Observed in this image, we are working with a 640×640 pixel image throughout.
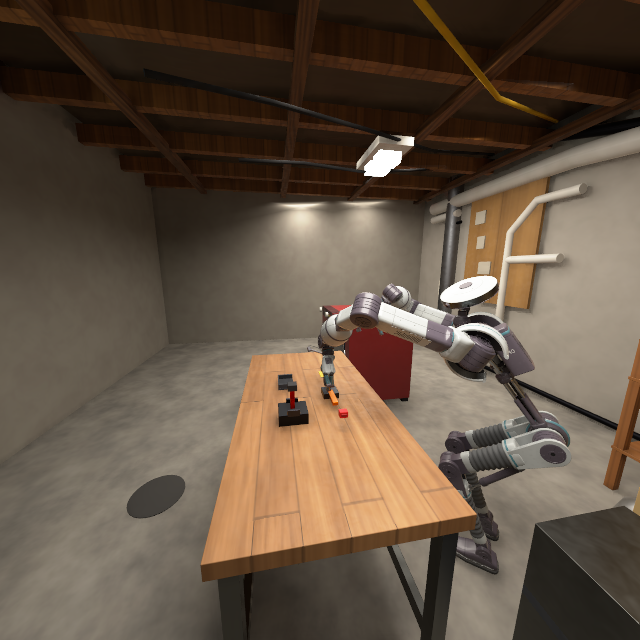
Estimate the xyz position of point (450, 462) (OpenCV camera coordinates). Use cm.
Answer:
(63.2, 69.0, 124.4)

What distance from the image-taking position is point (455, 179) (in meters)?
4.222

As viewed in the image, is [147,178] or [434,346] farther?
[147,178]

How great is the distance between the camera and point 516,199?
10.681ft

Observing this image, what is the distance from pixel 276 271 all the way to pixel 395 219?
2661 millimetres

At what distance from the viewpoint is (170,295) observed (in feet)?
15.788

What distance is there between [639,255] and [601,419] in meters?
1.499

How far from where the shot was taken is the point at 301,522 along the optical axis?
0.668 m

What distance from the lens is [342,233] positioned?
16.885 ft

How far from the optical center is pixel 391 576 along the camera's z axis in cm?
121.6

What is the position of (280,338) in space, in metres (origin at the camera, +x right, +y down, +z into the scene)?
(-0.820, 0.384, 5.335)

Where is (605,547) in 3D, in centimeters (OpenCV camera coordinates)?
(82.3, 65.6, 74.1)

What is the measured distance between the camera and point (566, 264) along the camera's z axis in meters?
2.795

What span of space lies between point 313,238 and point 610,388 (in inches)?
177.74

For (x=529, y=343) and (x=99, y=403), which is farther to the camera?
(x=529, y=343)

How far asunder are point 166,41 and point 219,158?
237.9 centimetres

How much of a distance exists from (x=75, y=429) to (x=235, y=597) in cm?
263.8

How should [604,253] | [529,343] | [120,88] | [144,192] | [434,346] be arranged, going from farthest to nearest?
[144,192] > [529,343] > [604,253] > [120,88] > [434,346]

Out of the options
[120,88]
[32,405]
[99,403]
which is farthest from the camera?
[99,403]

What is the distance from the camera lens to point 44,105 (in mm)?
2380

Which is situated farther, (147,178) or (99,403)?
(147,178)

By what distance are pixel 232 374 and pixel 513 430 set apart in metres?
3.155

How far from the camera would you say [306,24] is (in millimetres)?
1406
